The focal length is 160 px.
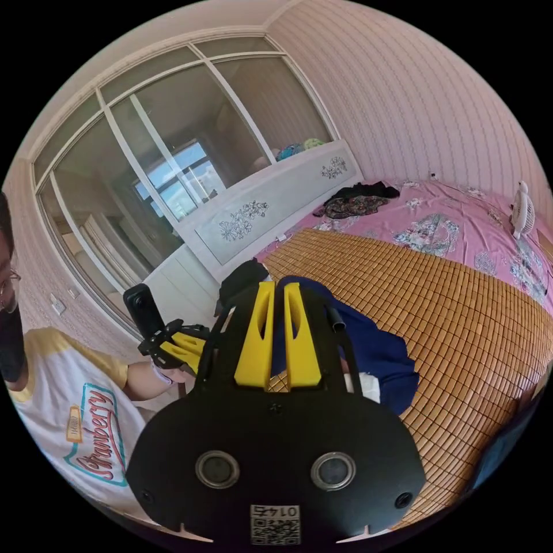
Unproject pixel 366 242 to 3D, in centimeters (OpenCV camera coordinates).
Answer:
(40.7, -17.9, 66.1)

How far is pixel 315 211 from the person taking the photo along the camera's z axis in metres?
1.16

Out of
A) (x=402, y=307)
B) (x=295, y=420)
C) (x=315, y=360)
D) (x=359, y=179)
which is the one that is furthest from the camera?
(x=359, y=179)

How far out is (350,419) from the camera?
0.126ft

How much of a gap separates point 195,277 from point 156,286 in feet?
1.05

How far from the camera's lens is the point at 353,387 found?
0.176ft

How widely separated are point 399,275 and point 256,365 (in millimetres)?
587

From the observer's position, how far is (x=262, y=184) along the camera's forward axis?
99.4 cm

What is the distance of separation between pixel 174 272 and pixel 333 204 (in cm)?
124.9

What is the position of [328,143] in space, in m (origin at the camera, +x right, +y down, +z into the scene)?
(0.447, -1.231, 1.077)

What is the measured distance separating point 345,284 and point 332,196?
91.5 cm

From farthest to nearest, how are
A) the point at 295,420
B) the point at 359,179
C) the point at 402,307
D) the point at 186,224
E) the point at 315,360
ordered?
the point at 359,179
the point at 186,224
the point at 402,307
the point at 315,360
the point at 295,420

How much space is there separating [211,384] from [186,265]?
117.2cm

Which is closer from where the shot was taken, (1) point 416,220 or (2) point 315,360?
(2) point 315,360

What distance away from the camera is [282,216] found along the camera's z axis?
1.11 metres

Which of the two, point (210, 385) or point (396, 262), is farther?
point (396, 262)

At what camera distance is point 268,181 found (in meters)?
1.00

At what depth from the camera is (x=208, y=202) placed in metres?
0.90

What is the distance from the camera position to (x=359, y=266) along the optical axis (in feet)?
1.91

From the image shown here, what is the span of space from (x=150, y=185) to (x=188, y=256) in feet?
1.84

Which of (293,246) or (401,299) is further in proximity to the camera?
(293,246)

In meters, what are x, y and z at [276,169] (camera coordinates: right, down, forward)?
(-0.012, -0.807, 0.999)

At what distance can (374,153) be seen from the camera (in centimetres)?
102.2
